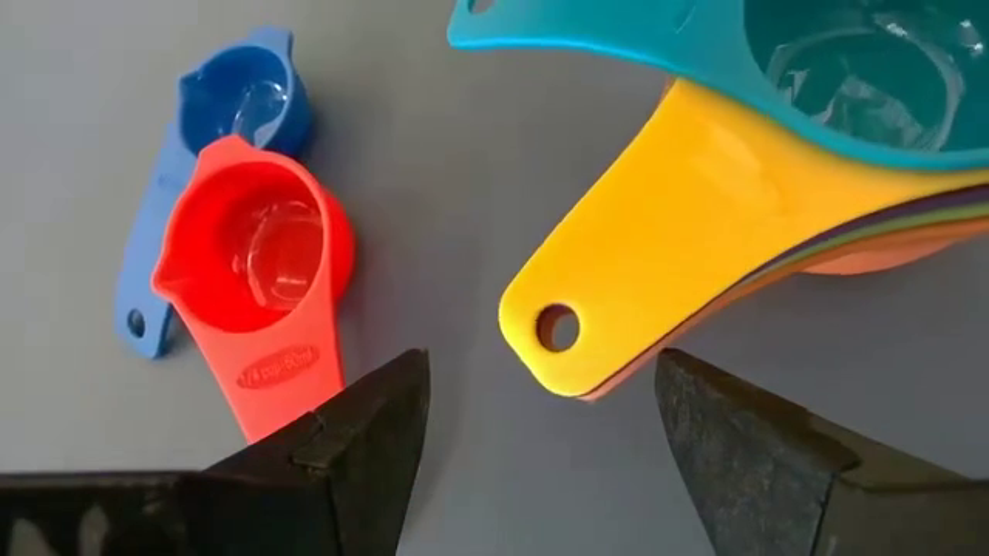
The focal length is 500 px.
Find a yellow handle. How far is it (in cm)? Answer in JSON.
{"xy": [719, 192], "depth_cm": 9.2}
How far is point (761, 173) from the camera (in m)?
0.090
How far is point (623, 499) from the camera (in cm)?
13.6
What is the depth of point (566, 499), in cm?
14.0
